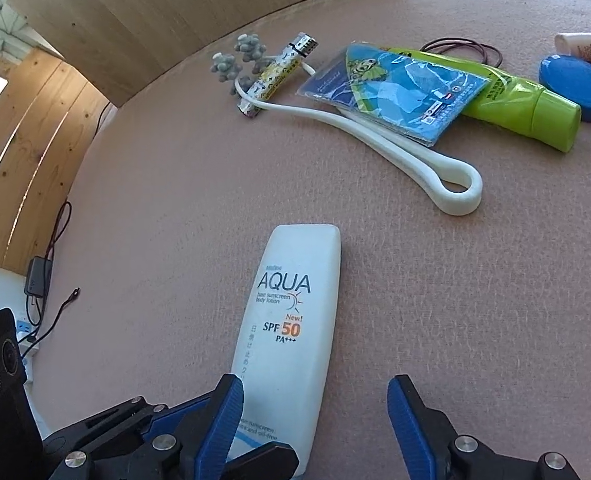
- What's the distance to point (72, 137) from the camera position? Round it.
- Somewhere near 21 inches.
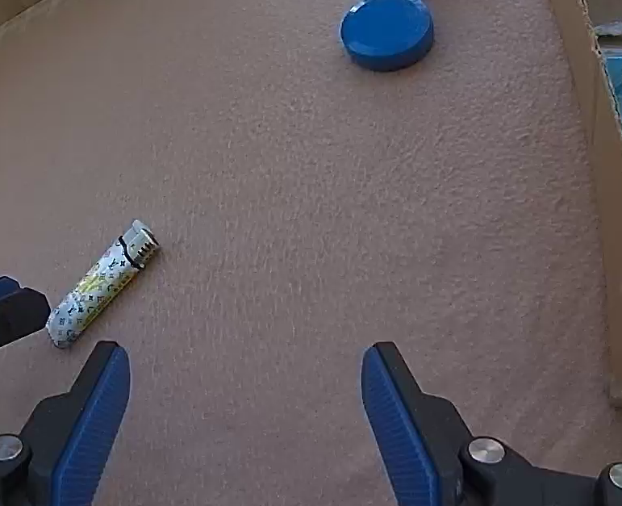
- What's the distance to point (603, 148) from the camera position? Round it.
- Somewhere near 6 inches.
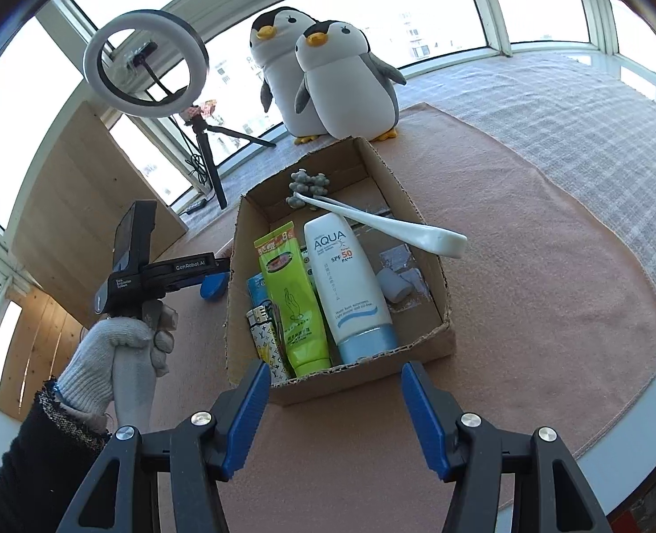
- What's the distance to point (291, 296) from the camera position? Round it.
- Somewhere near 9 inches.
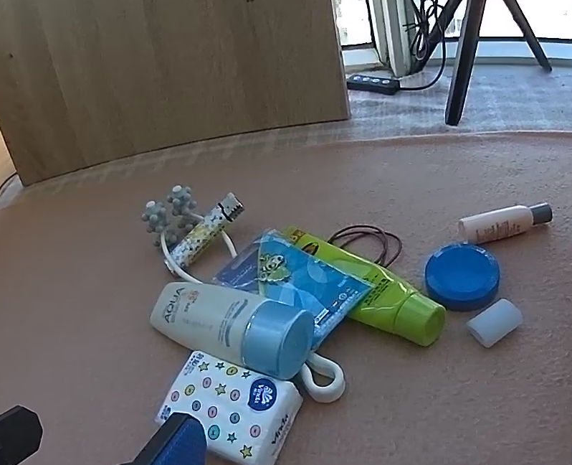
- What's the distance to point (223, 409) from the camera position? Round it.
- Somewhere near 9 inches.
